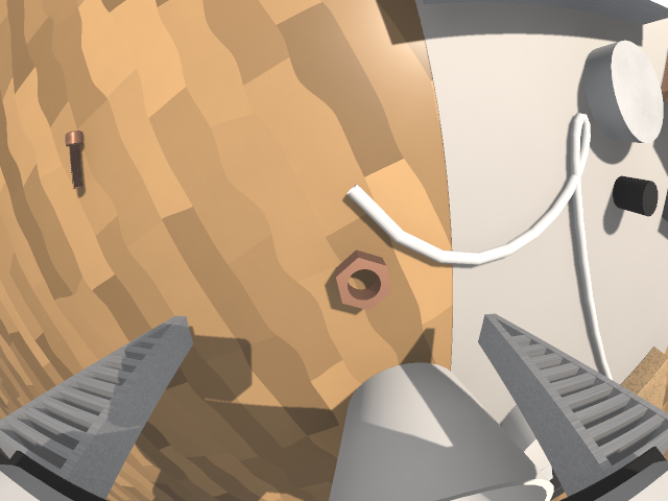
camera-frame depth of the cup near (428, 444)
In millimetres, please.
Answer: Approximately 80 millimetres.
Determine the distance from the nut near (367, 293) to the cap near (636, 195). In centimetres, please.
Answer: Approximately 14.4 centimetres.
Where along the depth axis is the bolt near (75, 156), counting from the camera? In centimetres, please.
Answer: Approximately 10.0 centimetres.
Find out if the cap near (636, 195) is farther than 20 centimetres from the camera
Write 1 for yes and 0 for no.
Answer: 0
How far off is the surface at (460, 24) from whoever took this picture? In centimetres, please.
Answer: Approximately 9.2 centimetres.
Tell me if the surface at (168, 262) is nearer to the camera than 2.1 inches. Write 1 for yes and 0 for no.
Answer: 0
